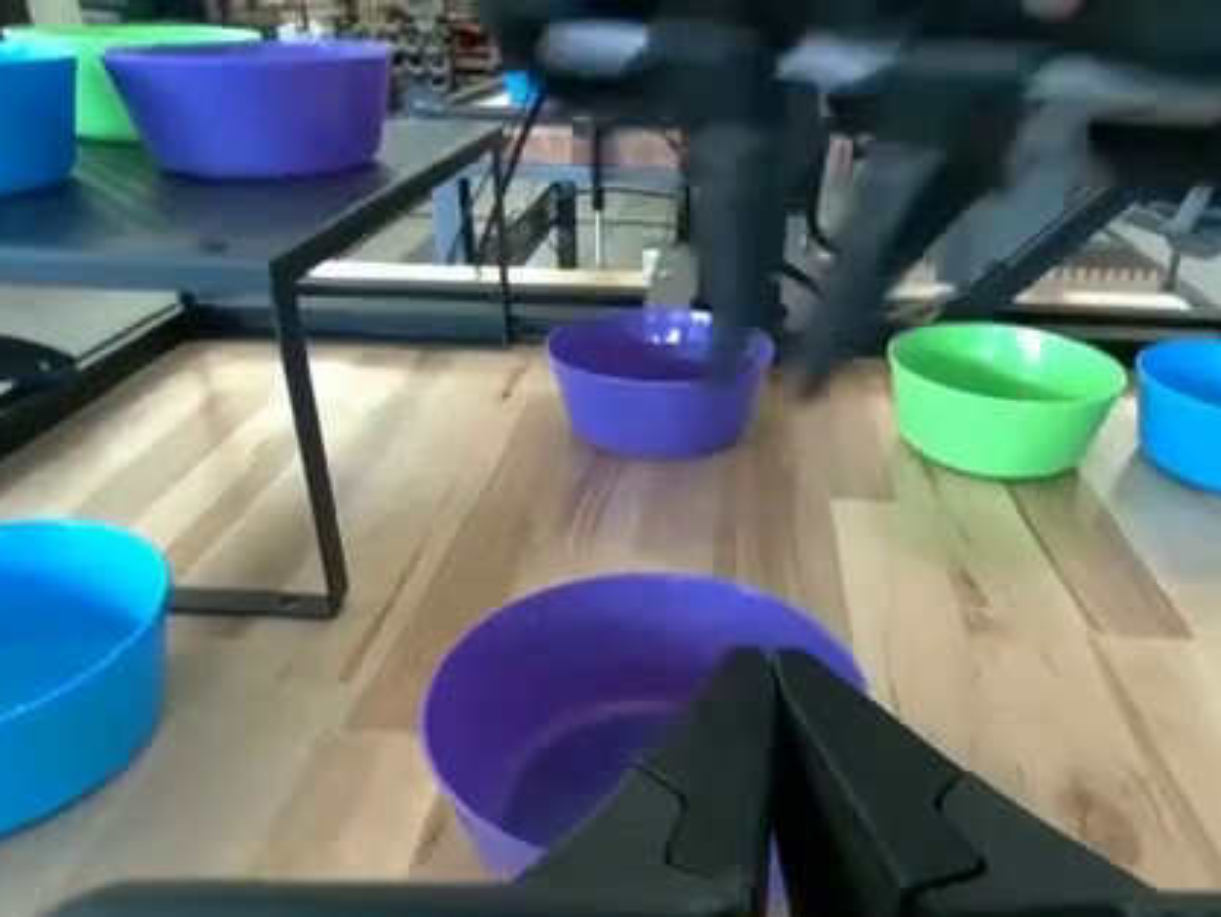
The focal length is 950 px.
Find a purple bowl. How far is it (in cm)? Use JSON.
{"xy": [252, 112], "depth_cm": 37.9}
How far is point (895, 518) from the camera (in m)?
0.435
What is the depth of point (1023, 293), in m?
0.662
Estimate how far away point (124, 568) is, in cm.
31.4
